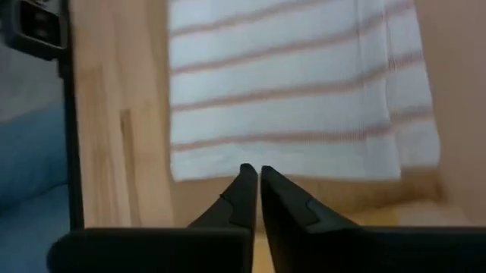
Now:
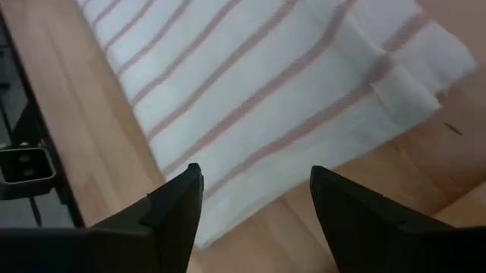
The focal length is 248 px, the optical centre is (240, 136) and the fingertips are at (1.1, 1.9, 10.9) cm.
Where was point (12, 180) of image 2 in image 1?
[23, 31]
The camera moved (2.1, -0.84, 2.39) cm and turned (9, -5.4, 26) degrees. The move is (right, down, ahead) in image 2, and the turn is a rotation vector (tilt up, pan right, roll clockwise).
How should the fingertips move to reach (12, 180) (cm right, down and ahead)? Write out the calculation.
Match in image 1: (23, 31)
Lens distortion: small
Corrected for the turn = (23, 31) rotated by (-9, 5.4, -26) degrees = (52, 168)
Parallax in x = 52 − 12 = 40 px
Pixels from centre = 52 − 240 = -188 px
Depth = (focal length × move right − pixels from centre × move ahead) / parallax = (248 × 2.1 − (-188) × 2.39) / 40 = (520.8 − (-449.32)) / 40 = 970.12 / 40 = 24.3 cm
Right of the camera ≈ -22.7 cm
Down from the camera ≈ 4.4 cm
Offset = (right, down, depth) − fingertips = (-22.7, 4.4, 24.3) − (1.1, 1.9, 10.9) = (-23.8, 2.5, 13.4) cm
Is that point where the fingertips would close? no
